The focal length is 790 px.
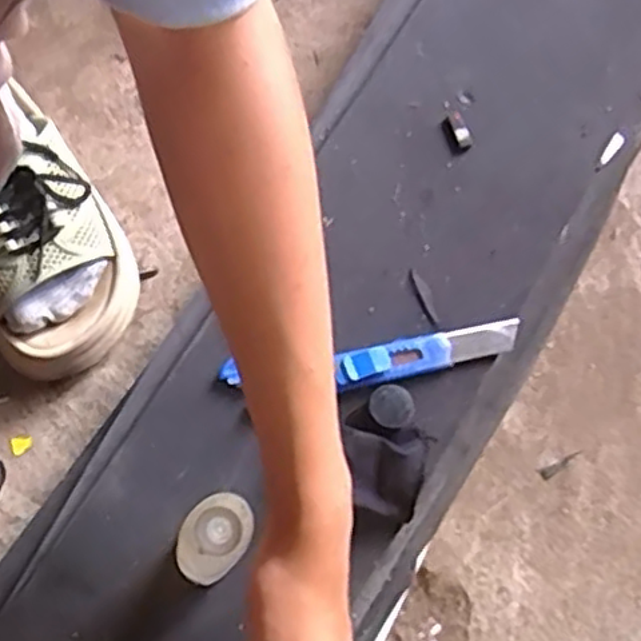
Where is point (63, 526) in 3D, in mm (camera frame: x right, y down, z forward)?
(-143, 115, 421)

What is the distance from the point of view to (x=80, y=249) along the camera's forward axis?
1.573ft

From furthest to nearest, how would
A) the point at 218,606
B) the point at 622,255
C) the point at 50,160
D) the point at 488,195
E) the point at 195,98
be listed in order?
the point at 622,255 > the point at 488,195 > the point at 50,160 > the point at 218,606 > the point at 195,98

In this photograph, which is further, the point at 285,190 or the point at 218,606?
the point at 218,606

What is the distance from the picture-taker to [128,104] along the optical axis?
0.589m

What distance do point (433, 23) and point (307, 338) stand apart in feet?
1.103

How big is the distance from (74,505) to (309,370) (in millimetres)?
190

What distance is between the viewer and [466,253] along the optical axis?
0.509 meters

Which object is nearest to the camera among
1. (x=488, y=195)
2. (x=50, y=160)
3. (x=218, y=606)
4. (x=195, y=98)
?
(x=195, y=98)

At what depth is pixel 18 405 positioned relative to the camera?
489mm

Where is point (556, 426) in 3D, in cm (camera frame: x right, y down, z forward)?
(15.3, 7.1, 54.4)

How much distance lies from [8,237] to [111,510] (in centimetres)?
17.8

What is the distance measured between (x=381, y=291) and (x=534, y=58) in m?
0.207

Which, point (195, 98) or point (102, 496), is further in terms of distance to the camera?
point (102, 496)

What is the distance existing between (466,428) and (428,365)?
51mm

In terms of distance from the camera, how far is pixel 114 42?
599 mm

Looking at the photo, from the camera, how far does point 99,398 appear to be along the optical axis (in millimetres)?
500

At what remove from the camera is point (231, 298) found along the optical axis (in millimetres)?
322

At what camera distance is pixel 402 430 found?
44.7 cm

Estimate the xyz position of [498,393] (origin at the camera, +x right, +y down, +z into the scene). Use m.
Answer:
(0.108, 0.046, 0.509)

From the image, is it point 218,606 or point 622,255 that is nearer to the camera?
point 218,606

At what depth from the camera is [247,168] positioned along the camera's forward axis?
300 millimetres

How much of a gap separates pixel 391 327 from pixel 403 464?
0.289 ft
